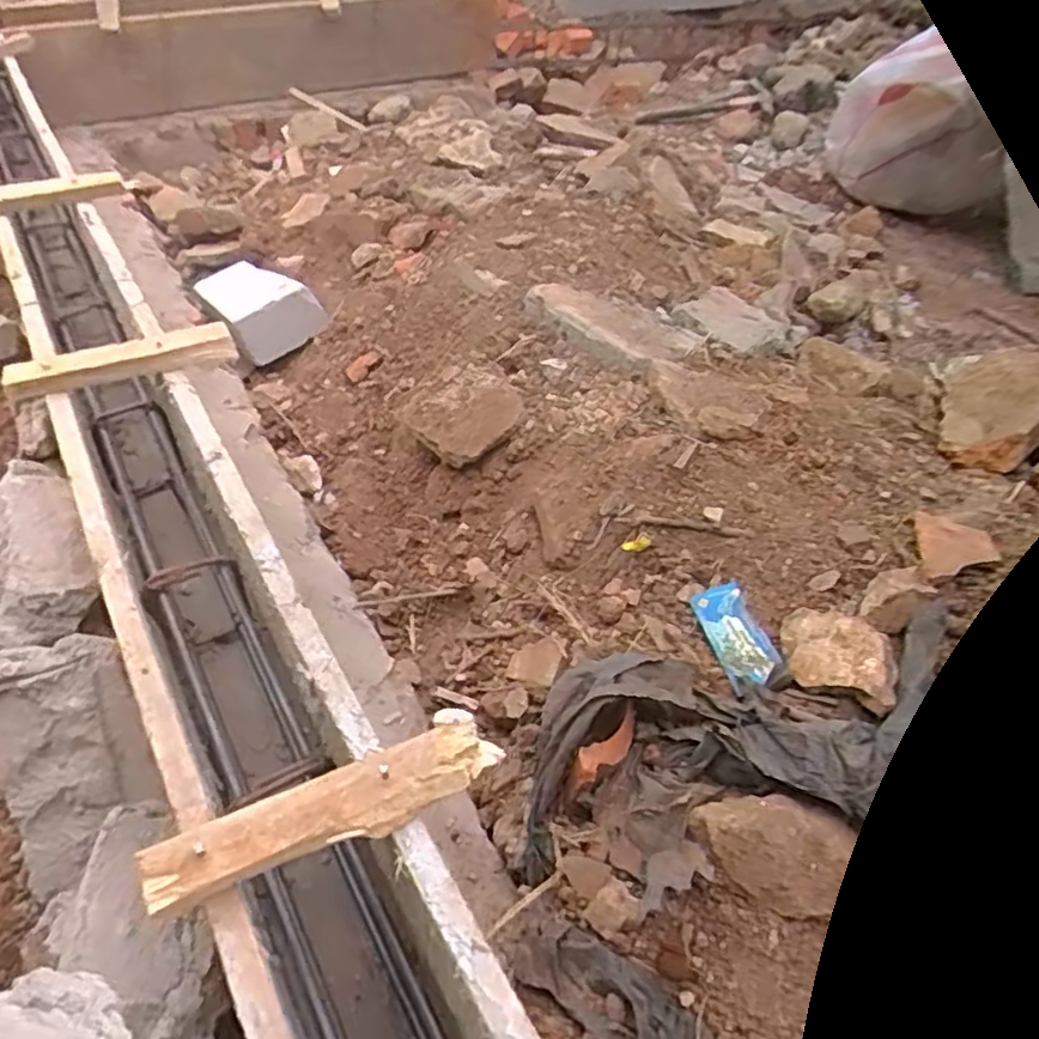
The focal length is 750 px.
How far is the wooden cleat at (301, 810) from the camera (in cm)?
37.7
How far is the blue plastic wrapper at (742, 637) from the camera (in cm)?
59.7
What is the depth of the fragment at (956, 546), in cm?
59.1
